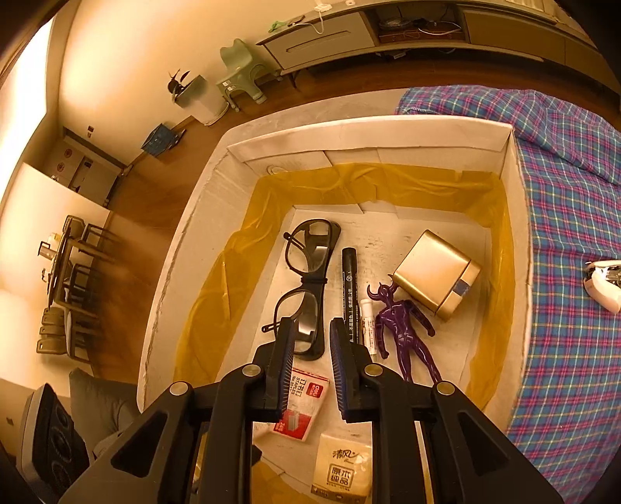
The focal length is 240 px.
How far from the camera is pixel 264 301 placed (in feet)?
0.86

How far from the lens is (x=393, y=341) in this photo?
0.18m

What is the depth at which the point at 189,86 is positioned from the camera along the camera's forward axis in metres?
1.35

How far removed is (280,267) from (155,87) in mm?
2790

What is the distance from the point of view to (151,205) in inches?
72.90

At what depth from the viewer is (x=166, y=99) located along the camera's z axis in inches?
70.78

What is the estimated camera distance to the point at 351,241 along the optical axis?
23.5 centimetres

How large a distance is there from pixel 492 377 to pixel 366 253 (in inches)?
6.30

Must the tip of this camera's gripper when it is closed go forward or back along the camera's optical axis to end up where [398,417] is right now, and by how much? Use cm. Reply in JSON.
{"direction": "back", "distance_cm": 7.5}

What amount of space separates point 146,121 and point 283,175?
11.071ft

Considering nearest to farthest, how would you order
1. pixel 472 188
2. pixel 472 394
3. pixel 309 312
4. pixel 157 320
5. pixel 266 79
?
pixel 472 394
pixel 472 188
pixel 157 320
pixel 309 312
pixel 266 79

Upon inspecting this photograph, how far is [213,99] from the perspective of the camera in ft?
5.17

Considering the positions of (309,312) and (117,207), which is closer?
(309,312)

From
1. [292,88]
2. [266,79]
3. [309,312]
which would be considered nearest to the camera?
[309,312]

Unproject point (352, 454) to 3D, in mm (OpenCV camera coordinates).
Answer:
(34, 153, 143)

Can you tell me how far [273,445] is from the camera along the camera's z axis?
200 mm

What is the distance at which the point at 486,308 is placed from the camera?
137mm

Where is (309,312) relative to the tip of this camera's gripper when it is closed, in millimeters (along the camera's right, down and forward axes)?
(-2, 11, 95)

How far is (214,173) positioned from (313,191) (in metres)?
0.10

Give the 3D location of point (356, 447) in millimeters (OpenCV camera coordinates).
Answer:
(37, 146, 145)

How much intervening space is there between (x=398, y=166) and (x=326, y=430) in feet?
0.76

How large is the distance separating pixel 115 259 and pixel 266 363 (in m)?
3.00

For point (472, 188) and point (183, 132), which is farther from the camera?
point (183, 132)

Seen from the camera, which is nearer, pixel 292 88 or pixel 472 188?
pixel 472 188

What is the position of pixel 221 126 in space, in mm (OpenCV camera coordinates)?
(-724, -1110, 1627)

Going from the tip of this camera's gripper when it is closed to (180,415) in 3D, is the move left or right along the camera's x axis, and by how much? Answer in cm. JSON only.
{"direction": "left", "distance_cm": 3.9}

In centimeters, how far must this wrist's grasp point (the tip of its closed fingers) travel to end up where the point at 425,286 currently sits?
8.1
